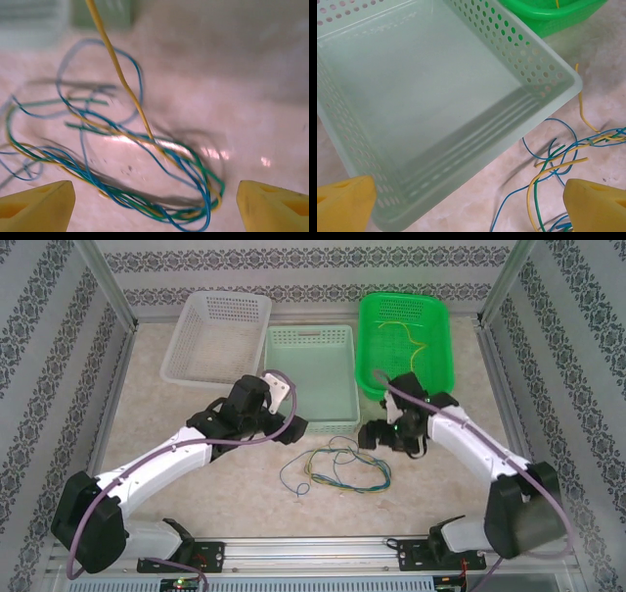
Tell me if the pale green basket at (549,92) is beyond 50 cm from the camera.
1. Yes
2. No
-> 2. No
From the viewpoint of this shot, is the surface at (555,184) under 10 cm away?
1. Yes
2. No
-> 2. No
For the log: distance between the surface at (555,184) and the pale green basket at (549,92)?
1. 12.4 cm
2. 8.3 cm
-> 1. 12.4 cm
